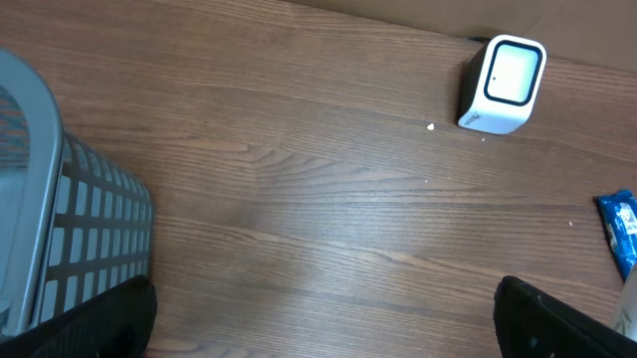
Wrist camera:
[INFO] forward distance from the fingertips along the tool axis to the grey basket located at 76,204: 13.7cm
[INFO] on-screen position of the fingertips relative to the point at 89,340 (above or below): above
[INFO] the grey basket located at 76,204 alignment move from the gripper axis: left 18.3cm, down 5.0cm
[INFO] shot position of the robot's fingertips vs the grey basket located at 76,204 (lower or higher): lower
